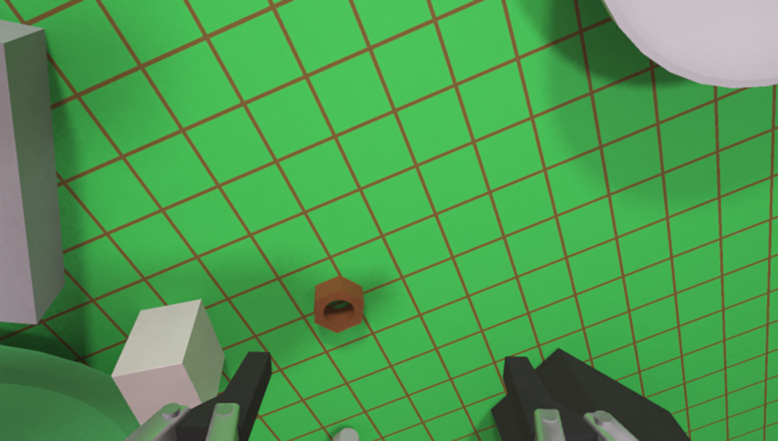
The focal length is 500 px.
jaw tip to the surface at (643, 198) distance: 18.5 centimetres
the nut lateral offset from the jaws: left by 2.9 centimetres
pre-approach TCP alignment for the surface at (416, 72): right by 1.2 centimetres and up by 8.9 centimetres
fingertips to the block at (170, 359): 11.8 centimetres
